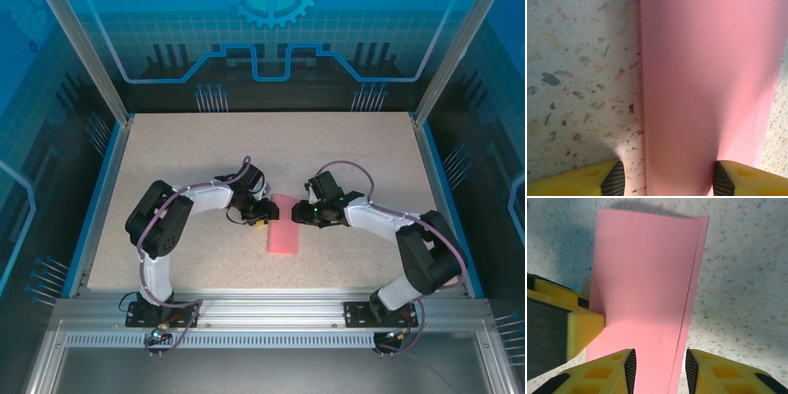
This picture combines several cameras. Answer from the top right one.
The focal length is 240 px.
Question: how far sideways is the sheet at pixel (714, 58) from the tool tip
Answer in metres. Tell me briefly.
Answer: Looks like 0.02 m to the right.

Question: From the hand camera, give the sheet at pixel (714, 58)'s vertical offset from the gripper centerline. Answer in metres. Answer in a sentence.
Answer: You need 0.04 m up.

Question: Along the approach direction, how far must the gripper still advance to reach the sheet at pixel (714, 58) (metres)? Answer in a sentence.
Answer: It's 0.02 m.

